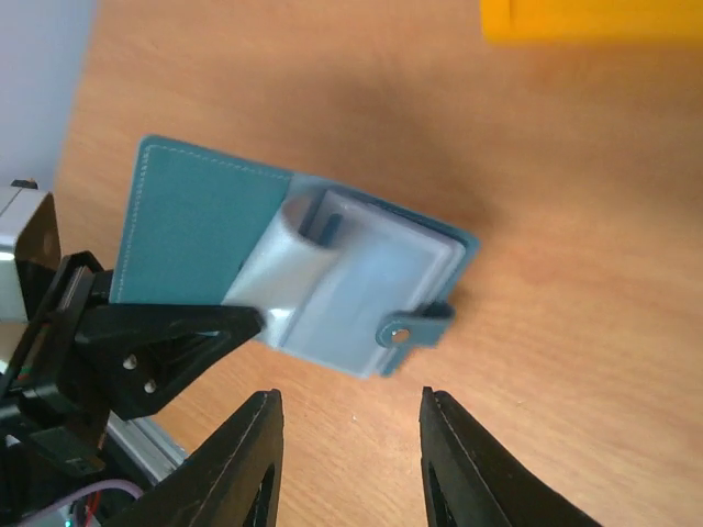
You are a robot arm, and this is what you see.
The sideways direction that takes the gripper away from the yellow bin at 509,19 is left.
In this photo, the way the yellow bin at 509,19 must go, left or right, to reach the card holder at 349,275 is left.
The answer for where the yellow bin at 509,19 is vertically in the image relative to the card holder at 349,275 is up.
